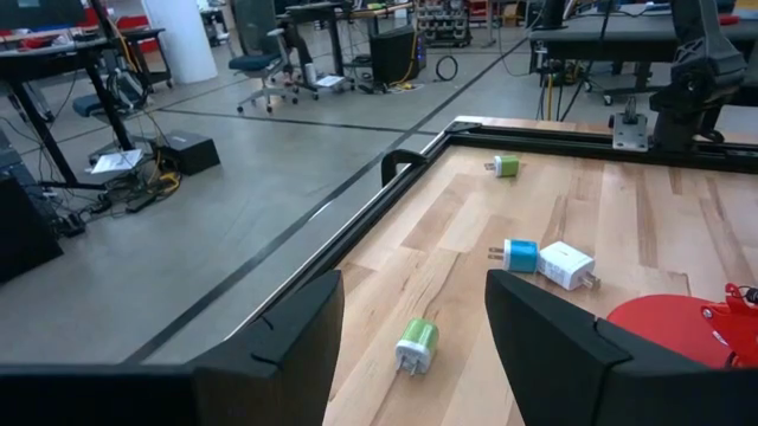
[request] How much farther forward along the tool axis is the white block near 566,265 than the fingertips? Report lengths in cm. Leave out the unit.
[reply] 25.2
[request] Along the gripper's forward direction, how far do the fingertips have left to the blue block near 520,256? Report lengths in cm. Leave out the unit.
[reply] 27.9
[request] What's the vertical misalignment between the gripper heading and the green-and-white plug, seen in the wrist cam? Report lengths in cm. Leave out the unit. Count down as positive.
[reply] 15.4
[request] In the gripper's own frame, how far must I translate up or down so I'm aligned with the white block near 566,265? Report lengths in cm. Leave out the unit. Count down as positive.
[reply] 12.4
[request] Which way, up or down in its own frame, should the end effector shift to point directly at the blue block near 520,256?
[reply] down
